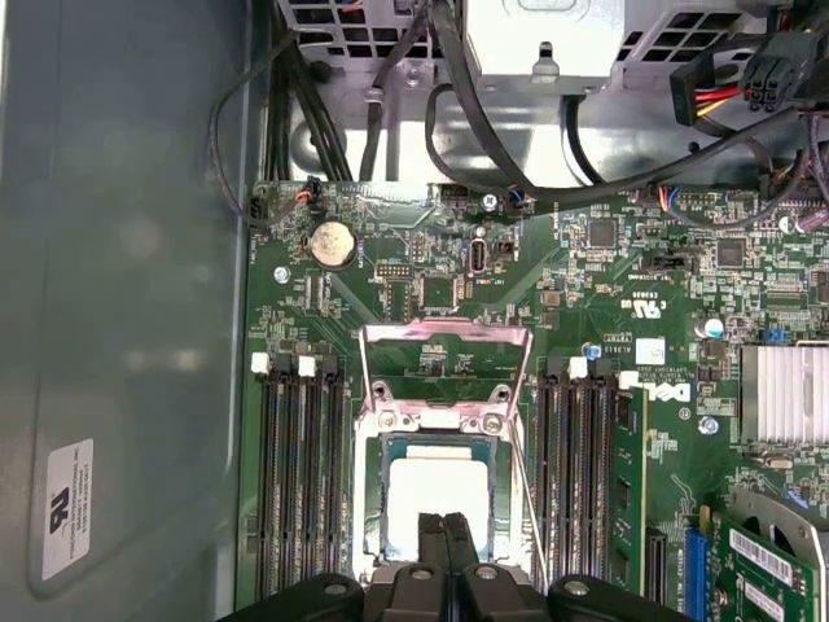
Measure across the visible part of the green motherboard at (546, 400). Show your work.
True span ≈ 22.6 cm
Edge pixels: (243, 393), (742, 406)
Apparent span = √((742 - 243)² + (406 - 393)²) = 499 px
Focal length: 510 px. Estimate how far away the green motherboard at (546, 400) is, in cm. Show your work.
Depth = focal length · true span / apparent span = 510 · 22.6 / 499 = 23.1 cm
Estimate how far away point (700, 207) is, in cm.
23.2
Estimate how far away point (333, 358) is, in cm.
21.7
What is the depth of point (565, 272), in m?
0.233
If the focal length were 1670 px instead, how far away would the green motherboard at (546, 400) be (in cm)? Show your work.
Depth = focal length · true span / apparent span = 1670 · 22.6 / 499 = 75.6 cm
